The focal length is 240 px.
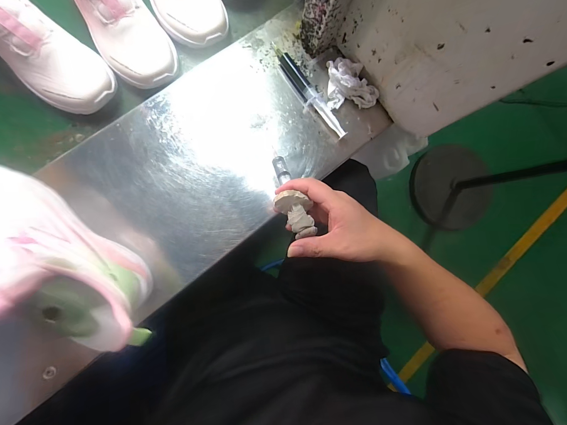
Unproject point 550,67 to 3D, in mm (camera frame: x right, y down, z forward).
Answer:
(216, -118, 198)

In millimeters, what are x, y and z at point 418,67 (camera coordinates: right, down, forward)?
(159, -172, 288)

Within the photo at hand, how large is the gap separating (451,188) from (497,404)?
0.994m

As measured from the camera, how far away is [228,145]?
34.7 centimetres

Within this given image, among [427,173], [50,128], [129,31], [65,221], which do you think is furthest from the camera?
[427,173]

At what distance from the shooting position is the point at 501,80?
231 mm

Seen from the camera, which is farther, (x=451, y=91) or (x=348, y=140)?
(x=348, y=140)

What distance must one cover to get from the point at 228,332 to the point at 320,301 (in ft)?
0.543

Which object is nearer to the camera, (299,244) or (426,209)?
(299,244)

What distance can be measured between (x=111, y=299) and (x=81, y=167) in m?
0.196

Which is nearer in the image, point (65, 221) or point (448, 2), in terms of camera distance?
point (448, 2)

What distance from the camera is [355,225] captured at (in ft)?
0.836

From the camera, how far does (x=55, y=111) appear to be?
34.6 cm

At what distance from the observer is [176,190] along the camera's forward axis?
0.333 m

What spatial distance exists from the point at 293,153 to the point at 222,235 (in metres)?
0.155

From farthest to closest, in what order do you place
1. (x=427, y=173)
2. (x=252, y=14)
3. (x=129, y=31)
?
1. (x=427, y=173)
2. (x=252, y=14)
3. (x=129, y=31)

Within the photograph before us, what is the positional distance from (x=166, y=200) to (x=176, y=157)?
62 mm

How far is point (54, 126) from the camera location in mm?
348

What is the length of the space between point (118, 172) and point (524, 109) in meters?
1.434

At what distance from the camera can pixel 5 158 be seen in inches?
13.37

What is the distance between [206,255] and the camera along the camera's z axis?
0.335 metres

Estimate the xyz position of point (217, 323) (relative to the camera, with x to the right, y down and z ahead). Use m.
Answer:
(-0.107, 0.178, 0.393)

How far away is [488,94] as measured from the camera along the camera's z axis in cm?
24.8
